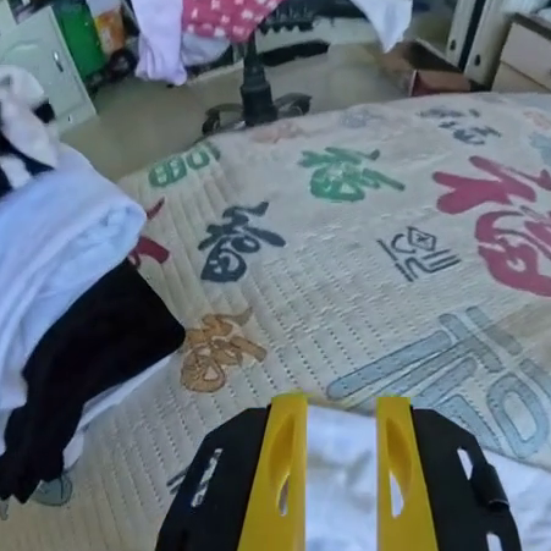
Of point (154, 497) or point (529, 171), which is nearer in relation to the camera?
point (154, 497)

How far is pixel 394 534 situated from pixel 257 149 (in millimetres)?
417

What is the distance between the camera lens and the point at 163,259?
1.077 ft

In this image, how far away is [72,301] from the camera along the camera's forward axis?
0.19 meters

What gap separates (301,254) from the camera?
11.86 inches

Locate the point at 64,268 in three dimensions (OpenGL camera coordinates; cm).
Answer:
(-10.5, 1.1, -16.2)

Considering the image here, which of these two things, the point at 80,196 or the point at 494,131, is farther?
the point at 494,131

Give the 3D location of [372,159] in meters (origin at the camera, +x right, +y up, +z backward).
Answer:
(0.105, 0.141, -0.400)

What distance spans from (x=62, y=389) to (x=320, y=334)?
181mm

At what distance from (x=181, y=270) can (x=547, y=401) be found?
0.32 m

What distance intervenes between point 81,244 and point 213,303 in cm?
13.7

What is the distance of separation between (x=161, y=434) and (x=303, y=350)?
12.1 centimetres

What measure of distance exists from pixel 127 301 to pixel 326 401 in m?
0.15

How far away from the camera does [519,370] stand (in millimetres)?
206

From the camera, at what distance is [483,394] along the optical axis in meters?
0.20

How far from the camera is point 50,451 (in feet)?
0.64

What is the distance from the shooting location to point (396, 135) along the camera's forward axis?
0.44m

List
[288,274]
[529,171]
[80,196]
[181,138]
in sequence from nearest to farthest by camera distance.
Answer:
[80,196] < [288,274] < [529,171] < [181,138]

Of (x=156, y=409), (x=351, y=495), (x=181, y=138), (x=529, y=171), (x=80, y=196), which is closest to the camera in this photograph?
(x=80, y=196)

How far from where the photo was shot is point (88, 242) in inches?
6.46

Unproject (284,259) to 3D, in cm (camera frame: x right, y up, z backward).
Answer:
(0.7, 1.4, -30.0)

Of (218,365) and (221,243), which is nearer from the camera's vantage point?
(218,365)

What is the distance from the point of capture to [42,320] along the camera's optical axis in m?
0.17
